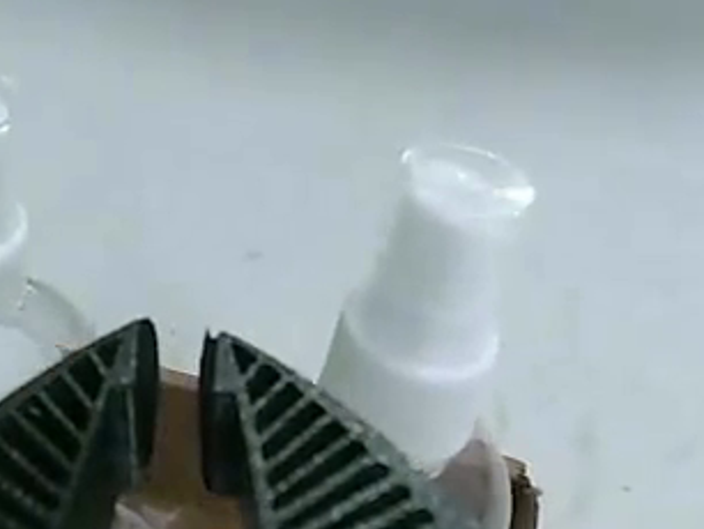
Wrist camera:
Operator: Need depth of the surface at (10, 37) from the camera.
[1] 40.4 cm [2] 22.6 cm
Robot: 1
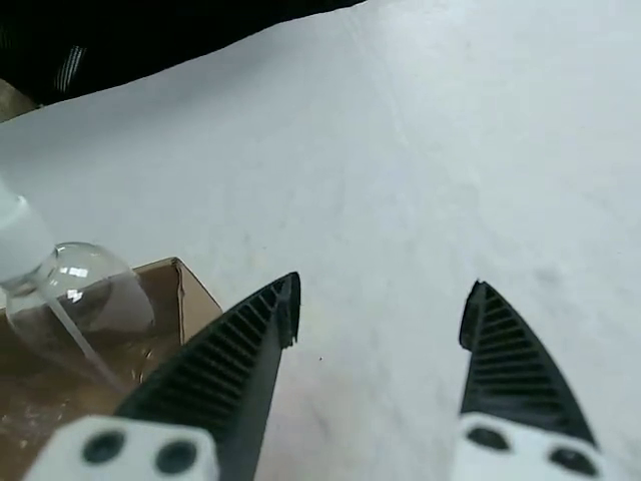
Operator: Need depth of the surface at (528, 56) from the camera.
[1] 31.6 cm [2] 8.1 cm [3] 16.0 cm [4] 62.6 cm
Robot: 1
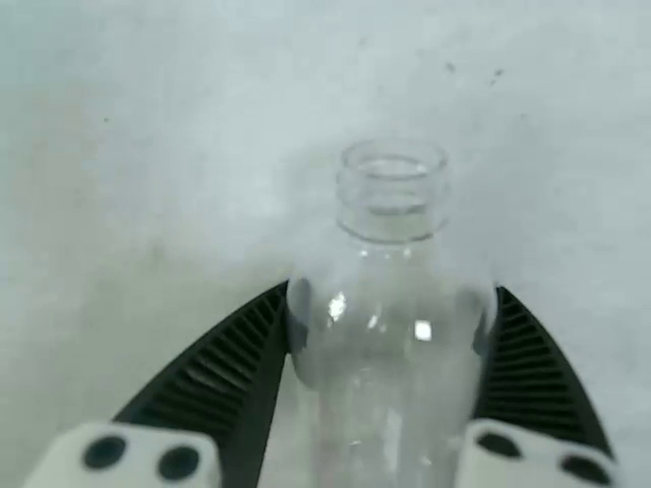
Operator: Need depth of the surface at (121, 438) from the camera.
[1] 14.1 cm [2] 48.6 cm [3] 7.6 cm [4] 26.2 cm
Robot: 3
